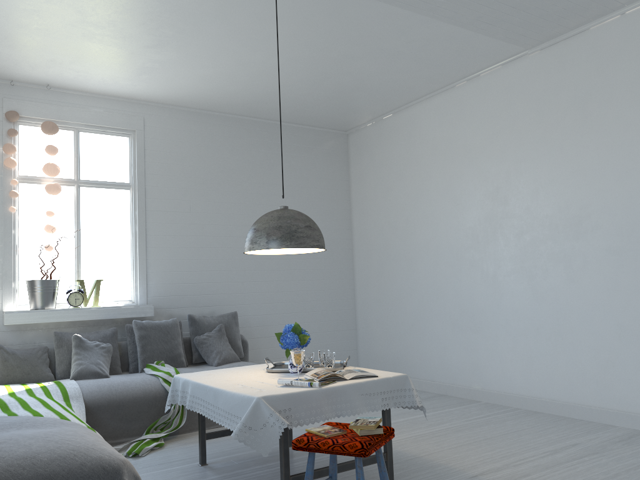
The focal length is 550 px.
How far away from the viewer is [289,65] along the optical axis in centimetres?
583

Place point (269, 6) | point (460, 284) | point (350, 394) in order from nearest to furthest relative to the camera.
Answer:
point (350, 394) < point (269, 6) < point (460, 284)

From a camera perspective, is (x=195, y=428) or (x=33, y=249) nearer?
(x=195, y=428)

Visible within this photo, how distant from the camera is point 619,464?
12.7ft

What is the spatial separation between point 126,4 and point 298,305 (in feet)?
14.4

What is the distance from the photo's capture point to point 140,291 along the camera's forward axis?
21.4 feet

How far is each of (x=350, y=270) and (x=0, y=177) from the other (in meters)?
4.61

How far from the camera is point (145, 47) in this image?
17.3ft

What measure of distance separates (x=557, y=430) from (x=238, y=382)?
2922 mm

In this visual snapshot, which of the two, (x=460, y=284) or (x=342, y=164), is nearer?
(x=460, y=284)

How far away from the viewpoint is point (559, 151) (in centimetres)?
541

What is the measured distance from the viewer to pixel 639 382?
4764mm

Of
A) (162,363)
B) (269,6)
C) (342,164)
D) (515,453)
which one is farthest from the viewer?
(342,164)

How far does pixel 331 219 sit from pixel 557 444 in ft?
14.8

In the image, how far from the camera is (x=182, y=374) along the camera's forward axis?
419 cm

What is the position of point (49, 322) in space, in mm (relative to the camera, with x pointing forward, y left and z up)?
(5963, 2916, -783)

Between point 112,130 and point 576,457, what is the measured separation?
18.9 ft

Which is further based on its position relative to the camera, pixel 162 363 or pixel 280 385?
pixel 162 363

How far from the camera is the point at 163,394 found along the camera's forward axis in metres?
5.20

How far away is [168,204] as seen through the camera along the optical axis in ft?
22.3

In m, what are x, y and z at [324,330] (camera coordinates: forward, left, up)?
(7.87, -0.07, -1.14)

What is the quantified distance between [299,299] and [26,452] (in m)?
5.02

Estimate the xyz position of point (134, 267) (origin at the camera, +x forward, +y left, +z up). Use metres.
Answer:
(6.52, 2.18, -0.20)
